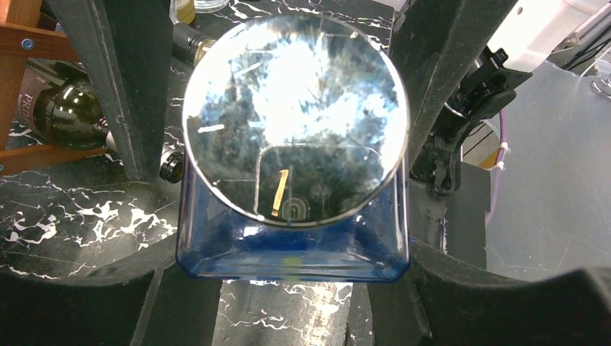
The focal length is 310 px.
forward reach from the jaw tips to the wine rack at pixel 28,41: 130 mm.
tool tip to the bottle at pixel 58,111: 241 mm.
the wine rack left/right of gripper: Left.
